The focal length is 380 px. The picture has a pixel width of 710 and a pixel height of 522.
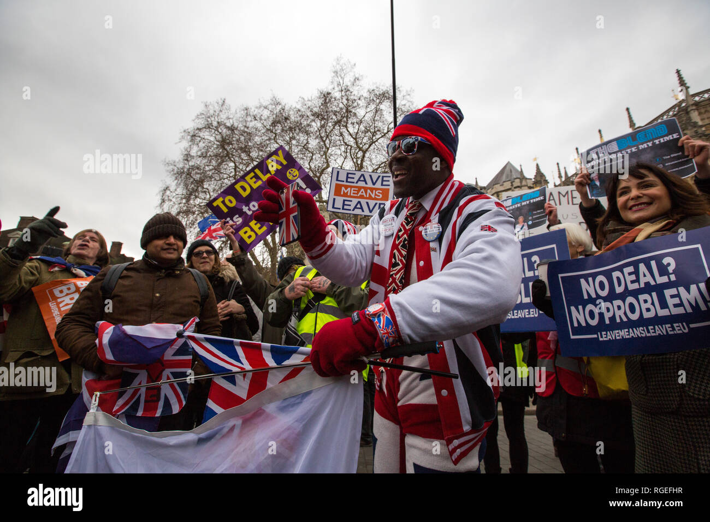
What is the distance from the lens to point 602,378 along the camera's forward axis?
7.09 ft

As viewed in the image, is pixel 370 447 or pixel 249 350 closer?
pixel 249 350

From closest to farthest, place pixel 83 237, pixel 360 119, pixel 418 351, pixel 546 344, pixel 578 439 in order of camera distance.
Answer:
1. pixel 418 351
2. pixel 578 439
3. pixel 546 344
4. pixel 83 237
5. pixel 360 119

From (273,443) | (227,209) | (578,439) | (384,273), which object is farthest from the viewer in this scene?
(227,209)

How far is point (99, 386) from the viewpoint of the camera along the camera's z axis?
2309mm

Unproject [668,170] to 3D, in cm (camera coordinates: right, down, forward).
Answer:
(207, -60, 253)

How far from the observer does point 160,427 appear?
2543 millimetres

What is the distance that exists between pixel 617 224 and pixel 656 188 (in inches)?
12.8

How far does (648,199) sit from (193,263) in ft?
13.2

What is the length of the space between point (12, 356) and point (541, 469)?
16.1ft

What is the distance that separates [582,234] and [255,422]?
2775 millimetres

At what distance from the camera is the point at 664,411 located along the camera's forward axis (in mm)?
1660

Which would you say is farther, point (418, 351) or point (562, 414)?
point (562, 414)

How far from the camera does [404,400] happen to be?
152cm

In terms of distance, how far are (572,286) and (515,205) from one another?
117 inches

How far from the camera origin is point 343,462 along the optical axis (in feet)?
4.52

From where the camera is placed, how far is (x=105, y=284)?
267 cm

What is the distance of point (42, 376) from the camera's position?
2932 mm

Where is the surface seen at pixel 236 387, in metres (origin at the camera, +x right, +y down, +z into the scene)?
(-0.52, 0.55, 1.68)

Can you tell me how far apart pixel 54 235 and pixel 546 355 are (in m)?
3.65

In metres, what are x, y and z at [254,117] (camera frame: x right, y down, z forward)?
(-5.61, -8.01, 21.36)

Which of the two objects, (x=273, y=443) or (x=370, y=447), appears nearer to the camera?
(x=273, y=443)

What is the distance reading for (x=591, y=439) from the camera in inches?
85.8
